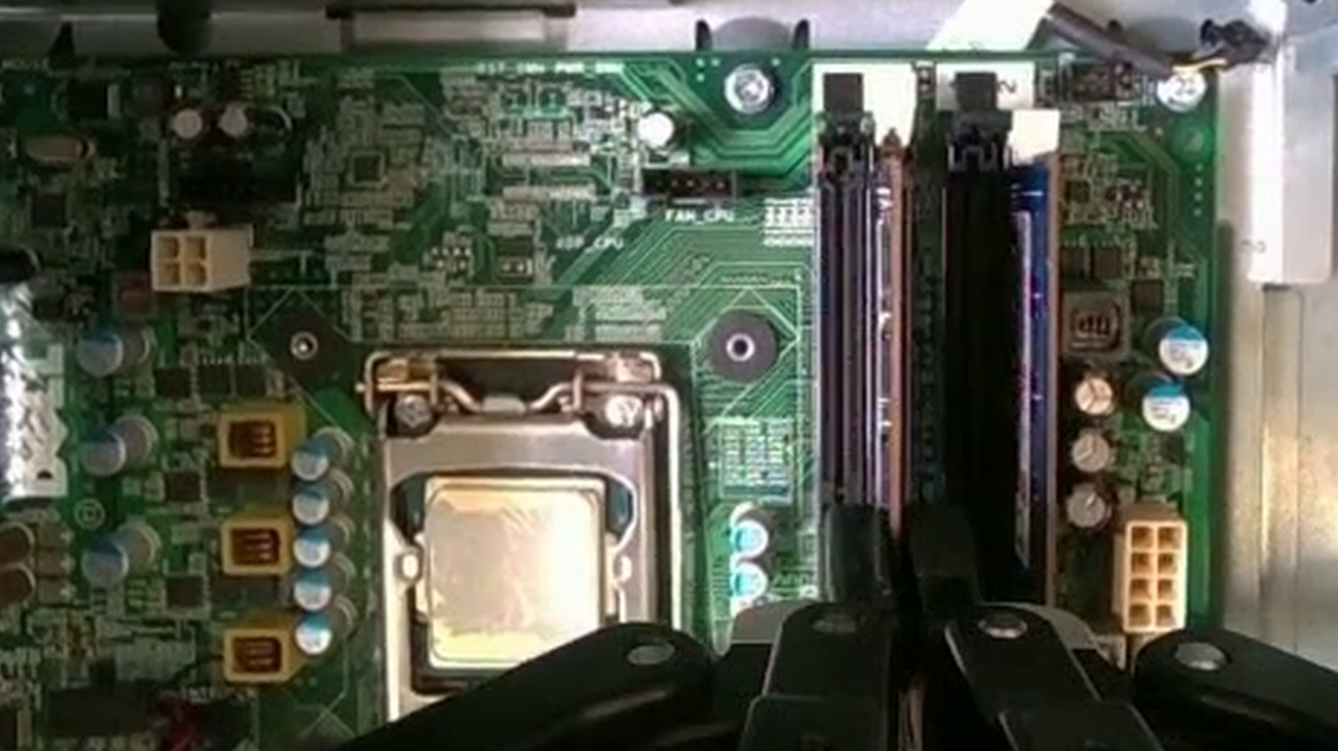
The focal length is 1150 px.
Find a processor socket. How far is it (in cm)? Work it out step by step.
Location: (525, 458)
Endpoints: (384, 537), (680, 515)
Apparent span = √((680 − 384)² + (537 − 515)²) = 297 px
True span ≈ 5.0 cm
Depth = focal length × true span / apparent span = 1150 × 5.0 / 297 = 19.4 cm
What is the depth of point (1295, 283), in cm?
20.9
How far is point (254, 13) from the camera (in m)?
0.20
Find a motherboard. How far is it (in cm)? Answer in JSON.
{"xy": [318, 385], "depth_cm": 19.6}
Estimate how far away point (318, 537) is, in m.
0.19
